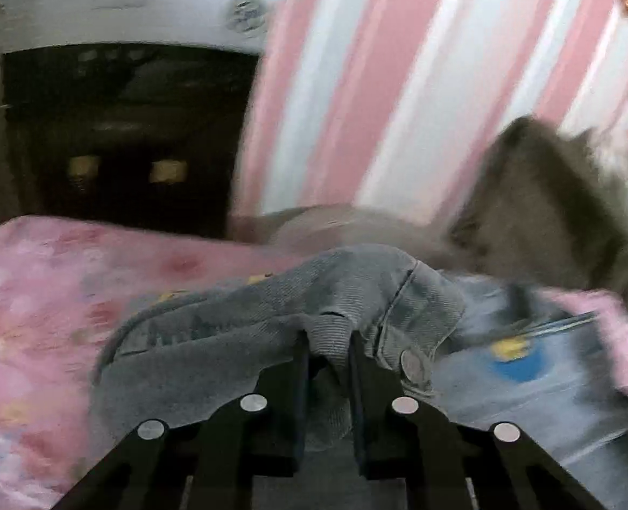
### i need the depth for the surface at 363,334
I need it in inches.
approx. 4.8 inches

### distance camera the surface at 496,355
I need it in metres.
approx. 0.244 metres

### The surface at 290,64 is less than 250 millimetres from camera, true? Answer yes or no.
no

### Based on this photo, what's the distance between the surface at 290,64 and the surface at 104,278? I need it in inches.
approx. 21.4 inches

